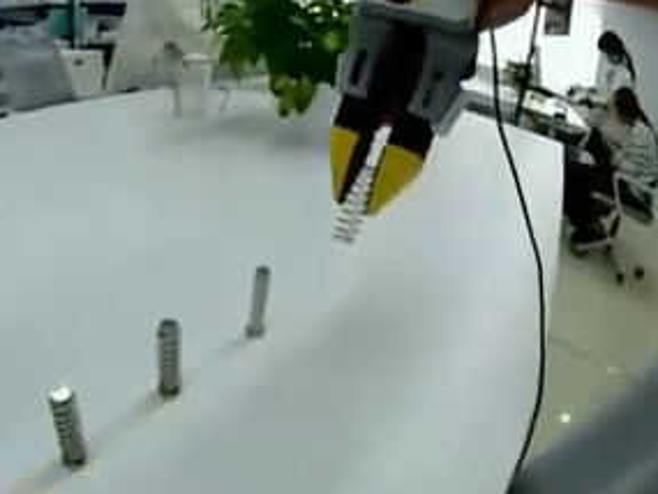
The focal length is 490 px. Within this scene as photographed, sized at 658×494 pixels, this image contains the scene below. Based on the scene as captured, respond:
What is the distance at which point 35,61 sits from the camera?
7.437 feet

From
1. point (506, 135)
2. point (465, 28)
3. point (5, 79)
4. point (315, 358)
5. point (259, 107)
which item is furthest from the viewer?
point (5, 79)

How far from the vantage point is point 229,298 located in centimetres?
42.9

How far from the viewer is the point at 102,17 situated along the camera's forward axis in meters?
4.58

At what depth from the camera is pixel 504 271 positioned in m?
0.59

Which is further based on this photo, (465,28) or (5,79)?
(5,79)

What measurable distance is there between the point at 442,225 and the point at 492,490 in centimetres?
45.0

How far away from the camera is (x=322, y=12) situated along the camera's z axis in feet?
2.76

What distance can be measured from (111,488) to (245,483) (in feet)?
0.26

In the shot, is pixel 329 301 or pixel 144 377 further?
pixel 329 301

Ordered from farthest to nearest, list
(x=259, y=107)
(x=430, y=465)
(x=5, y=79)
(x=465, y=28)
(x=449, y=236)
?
1. (x=5, y=79)
2. (x=259, y=107)
3. (x=449, y=236)
4. (x=430, y=465)
5. (x=465, y=28)

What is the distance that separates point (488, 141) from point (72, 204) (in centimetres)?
119.4

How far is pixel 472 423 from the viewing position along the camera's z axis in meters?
0.34

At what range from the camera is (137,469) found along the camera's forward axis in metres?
0.25

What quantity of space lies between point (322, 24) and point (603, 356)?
2070 mm

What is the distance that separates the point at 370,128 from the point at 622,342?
2.55 meters

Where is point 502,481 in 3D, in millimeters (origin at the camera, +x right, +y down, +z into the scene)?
(127, 152, 293)

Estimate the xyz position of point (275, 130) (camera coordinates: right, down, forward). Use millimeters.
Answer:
(-109, -257, 1052)

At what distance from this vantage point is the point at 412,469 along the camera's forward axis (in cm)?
29.2

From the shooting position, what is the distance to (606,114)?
2.91m

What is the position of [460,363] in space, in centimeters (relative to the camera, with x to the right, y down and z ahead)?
(11.7, 9.6, 40.4)

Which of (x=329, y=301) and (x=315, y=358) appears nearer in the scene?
(x=315, y=358)

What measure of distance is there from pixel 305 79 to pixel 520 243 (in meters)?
0.48
